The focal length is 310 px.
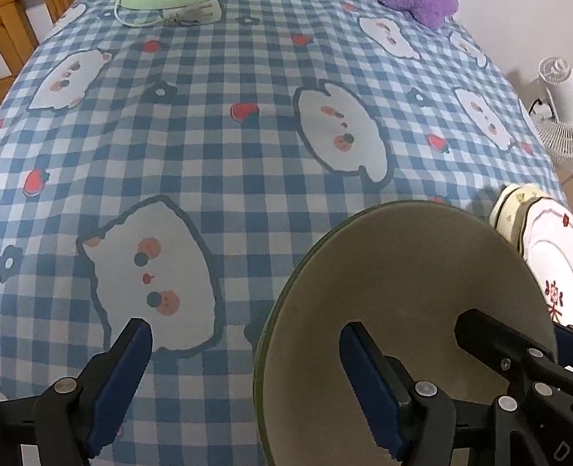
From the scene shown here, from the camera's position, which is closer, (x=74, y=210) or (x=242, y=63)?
(x=74, y=210)

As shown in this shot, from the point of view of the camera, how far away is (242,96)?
0.810 ft

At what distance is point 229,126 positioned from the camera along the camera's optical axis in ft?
0.759

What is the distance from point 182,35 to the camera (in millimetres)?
275

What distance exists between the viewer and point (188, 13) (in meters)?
0.296

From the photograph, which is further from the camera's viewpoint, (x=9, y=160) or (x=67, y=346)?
(x=9, y=160)

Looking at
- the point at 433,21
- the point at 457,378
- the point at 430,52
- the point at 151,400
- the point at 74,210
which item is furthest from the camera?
the point at 433,21

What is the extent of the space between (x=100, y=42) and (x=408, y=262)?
0.365m

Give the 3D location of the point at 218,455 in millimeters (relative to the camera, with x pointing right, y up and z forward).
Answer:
(-35, -128, 143)

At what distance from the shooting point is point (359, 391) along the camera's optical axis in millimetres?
91

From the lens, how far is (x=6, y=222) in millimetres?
165

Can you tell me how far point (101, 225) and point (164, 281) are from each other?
60 mm

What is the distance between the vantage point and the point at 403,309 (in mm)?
131

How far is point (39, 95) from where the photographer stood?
0.214 metres

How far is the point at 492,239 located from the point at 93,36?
16.28 inches

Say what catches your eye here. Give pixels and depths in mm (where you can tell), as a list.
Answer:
- white floor fan (571, 120)
- blue checked cloth (220, 150): 221 mm

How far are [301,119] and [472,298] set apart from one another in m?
0.188

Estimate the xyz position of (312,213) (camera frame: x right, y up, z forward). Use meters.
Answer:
(0.018, 0.013, 0.213)
